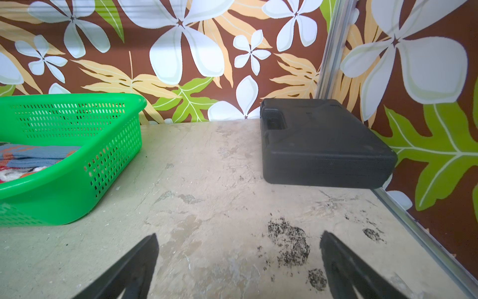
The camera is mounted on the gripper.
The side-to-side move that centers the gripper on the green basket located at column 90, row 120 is 33 cm to the left.
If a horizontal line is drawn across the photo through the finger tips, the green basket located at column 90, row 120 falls above it.
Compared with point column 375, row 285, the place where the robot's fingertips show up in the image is higher.
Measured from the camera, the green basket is 37 cm away.
